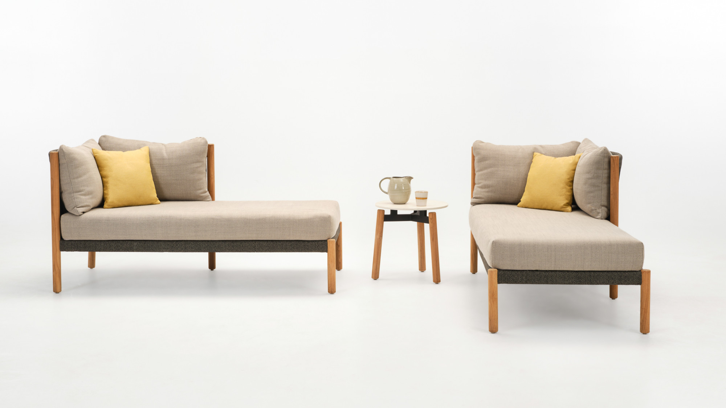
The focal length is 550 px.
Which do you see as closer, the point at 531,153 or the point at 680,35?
the point at 531,153

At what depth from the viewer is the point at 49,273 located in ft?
11.8

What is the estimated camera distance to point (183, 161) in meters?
3.66

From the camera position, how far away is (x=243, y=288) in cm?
325

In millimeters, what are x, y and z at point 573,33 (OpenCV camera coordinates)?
(1894, -1537, 4926)

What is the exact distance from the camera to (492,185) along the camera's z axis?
3592 millimetres

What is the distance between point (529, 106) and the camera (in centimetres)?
498

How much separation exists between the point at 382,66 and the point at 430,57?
17.6 inches

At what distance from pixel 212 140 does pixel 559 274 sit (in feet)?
12.0

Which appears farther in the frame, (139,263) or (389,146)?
(389,146)

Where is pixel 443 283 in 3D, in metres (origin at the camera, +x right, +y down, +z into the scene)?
(0.49, 0.48, 3.34)

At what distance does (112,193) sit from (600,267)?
108 inches

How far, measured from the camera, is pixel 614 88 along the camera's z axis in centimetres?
494

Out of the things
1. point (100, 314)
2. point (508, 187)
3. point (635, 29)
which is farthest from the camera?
point (635, 29)

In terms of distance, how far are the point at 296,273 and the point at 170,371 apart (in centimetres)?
160

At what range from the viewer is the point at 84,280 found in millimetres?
3420

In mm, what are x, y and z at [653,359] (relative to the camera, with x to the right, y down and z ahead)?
(1142, 611, 2156)

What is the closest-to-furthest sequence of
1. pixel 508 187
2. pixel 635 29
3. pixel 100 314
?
pixel 100 314 → pixel 508 187 → pixel 635 29

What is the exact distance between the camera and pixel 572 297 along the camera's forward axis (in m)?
3.06

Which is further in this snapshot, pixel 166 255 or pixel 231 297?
pixel 166 255

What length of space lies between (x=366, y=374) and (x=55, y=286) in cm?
208

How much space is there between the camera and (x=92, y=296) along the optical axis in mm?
3074

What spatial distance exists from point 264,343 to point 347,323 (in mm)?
437
